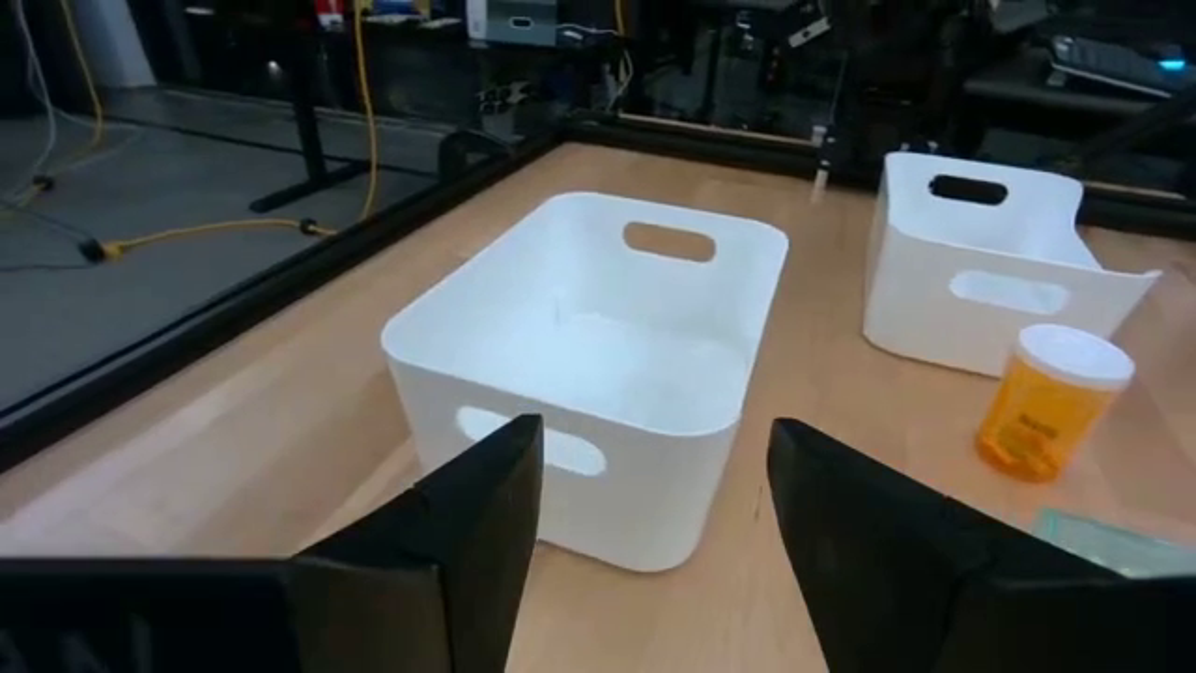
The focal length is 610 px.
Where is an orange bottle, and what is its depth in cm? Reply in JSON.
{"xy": [1069, 372], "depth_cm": 26.3}
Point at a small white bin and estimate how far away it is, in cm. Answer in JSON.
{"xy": [985, 270], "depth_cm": 33.5}
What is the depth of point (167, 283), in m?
2.058
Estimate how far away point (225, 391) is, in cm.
32.4
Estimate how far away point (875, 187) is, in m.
0.671
